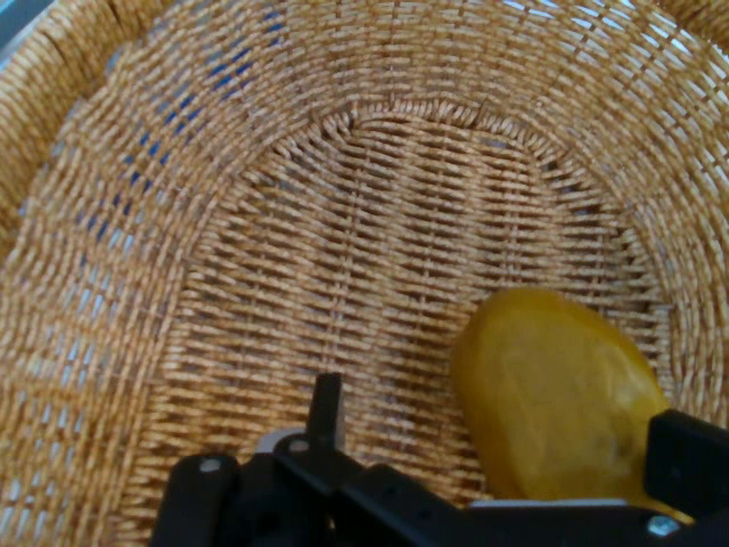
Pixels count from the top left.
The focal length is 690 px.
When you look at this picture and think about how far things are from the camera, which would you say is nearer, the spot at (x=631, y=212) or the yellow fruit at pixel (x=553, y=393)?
yellow fruit at pixel (x=553, y=393)
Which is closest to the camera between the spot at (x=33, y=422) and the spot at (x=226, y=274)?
spot at (x=33, y=422)
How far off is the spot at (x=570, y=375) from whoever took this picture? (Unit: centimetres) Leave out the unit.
18.5
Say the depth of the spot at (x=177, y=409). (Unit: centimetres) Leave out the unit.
22.0
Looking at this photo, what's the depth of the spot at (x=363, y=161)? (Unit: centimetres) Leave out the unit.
25.5
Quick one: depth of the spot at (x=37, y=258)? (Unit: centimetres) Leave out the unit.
19.4
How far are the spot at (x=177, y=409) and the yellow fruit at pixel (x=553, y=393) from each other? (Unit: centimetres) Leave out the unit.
11.6
